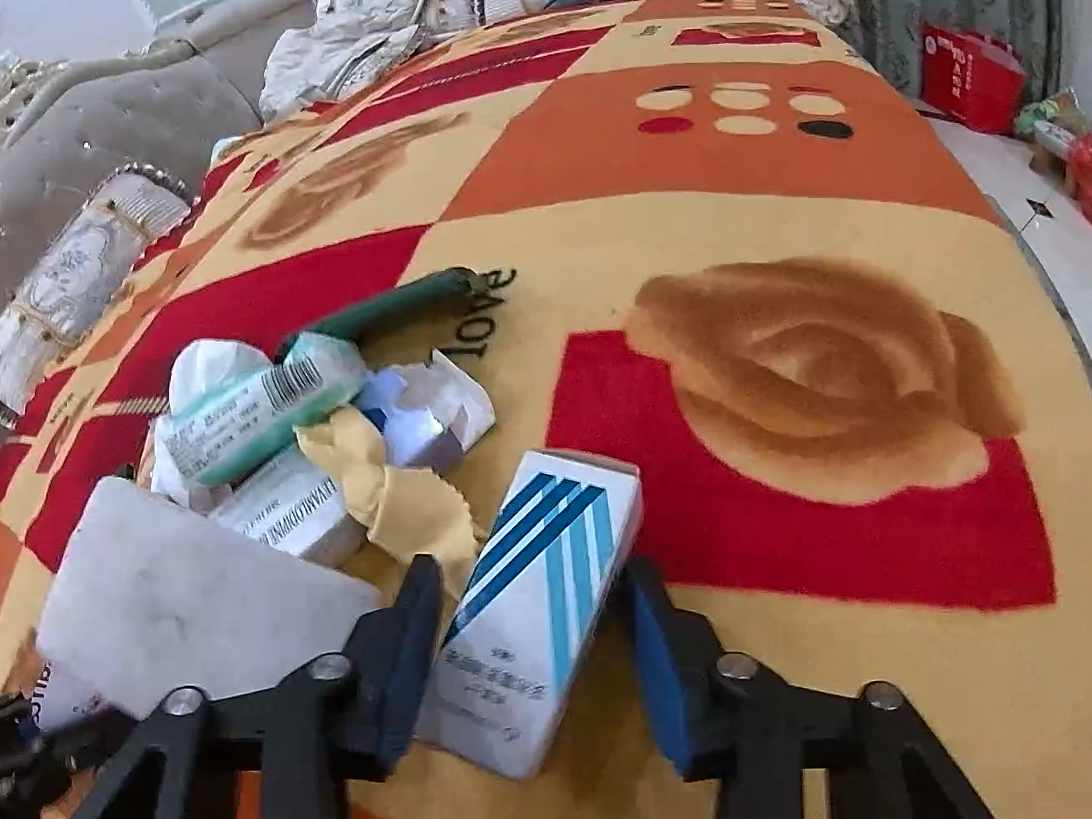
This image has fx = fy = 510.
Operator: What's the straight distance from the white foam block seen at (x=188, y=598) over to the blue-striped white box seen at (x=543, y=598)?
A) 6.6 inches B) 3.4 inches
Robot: B
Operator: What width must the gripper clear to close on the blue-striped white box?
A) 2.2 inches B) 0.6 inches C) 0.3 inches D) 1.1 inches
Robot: D
